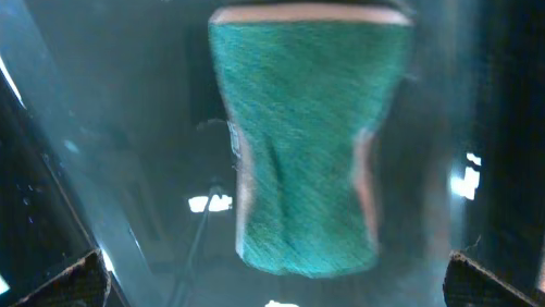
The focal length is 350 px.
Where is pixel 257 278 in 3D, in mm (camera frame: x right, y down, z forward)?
(-8, 62, 178)

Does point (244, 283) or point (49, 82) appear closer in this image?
point (49, 82)

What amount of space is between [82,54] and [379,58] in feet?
0.337

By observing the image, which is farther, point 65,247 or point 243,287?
point 243,287

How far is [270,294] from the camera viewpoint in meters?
0.183

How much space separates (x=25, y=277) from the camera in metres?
0.134

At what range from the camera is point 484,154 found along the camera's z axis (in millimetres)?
133

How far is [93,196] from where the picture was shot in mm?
156

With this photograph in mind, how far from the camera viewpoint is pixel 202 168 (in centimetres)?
14.8

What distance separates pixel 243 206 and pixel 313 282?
0.240ft

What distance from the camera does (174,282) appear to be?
0.181 metres

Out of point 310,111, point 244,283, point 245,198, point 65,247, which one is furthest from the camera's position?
point 244,283

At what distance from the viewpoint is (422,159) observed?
5.56 inches

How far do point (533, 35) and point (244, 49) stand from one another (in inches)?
3.24

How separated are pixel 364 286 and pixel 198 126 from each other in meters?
0.114

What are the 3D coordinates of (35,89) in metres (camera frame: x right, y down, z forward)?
(-0.090, -0.024, 0.132)

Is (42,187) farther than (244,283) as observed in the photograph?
No

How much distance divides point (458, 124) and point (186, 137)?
105 mm

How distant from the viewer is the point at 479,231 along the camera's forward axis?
0.485 ft

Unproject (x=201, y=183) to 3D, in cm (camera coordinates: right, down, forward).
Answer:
(-3.0, 1.3, 15.1)

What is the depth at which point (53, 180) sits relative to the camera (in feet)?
0.487

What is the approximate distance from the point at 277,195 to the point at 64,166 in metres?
0.094

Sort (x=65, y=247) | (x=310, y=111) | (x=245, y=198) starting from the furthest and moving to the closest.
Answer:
(x=65, y=247) → (x=245, y=198) → (x=310, y=111)
